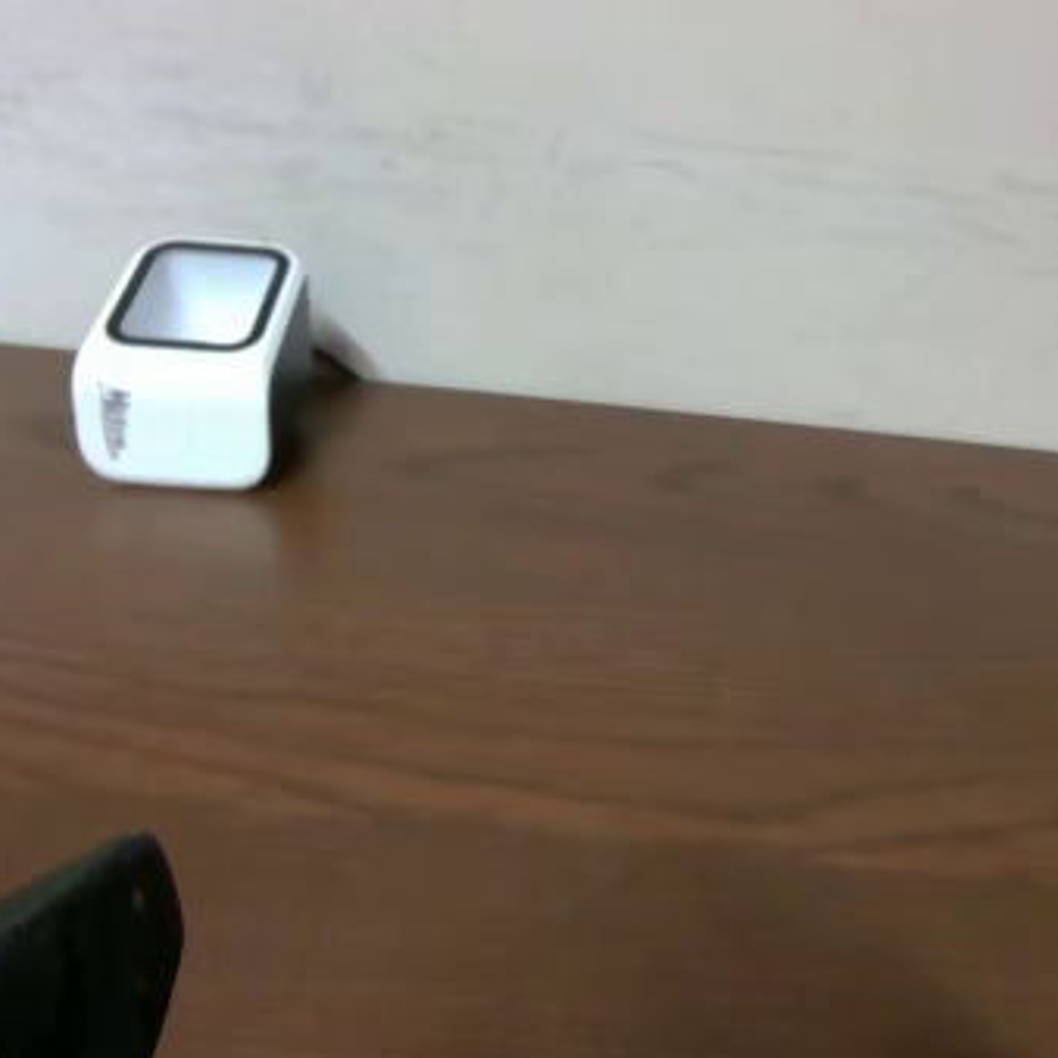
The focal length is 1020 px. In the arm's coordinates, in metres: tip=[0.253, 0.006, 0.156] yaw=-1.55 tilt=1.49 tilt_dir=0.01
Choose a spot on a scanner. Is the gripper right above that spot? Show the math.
Scanner: at (191, 369)
Going straight down, the gripper lands: below the picture
Gap right in the picture ≈ -0.209 m
Gap up in the picture ≈ 0.365 m
Picture right, in the arm's axes = (cos(yaw), sin(yaw)) = (cos(-1.55), sin(-1.55)) = (0.021, -1.000)
Picture up, in the arm's axes = (-sin(yaw), cos(yaw)) = (1.000, 0.021)
Move = gap right × picture right + gap up × picture up = -0.209 × (0.021, -1.000) + 0.365 × (1.000, 0.021) = (0.361, 0.217) m
Goal = tip + move = (0.253, 0.006) + (0.361, 0.217) = (0.614, 0.223) m
Distance to move = √(0.361² + 0.217²) = 0.421 m
Lined up (within 0.02 m)? 0.421 ≥ 0.02, so no
